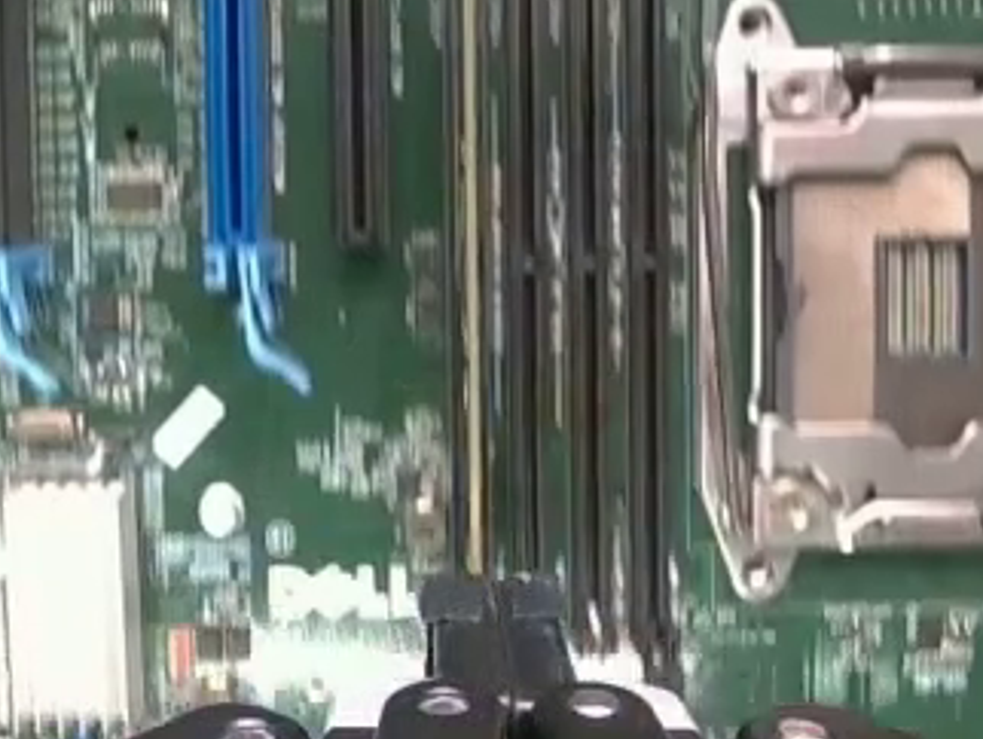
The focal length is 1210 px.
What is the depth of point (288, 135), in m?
0.207
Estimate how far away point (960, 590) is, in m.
0.208
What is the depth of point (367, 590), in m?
0.210
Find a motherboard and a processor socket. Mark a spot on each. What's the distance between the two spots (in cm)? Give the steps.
Motherboard: pixel (489, 62), depth ≈ 20.4 cm
Processor socket: pixel (917, 209), depth ≈ 20.3 cm
Difference across the image ≈ 7.6 cm
Depth difference = 20.4 - 20.3 = 0.1 cm
Total distance = √(difference across the image² + depth difference²) = √(7.6² + 0.1²) = 7.6 cm
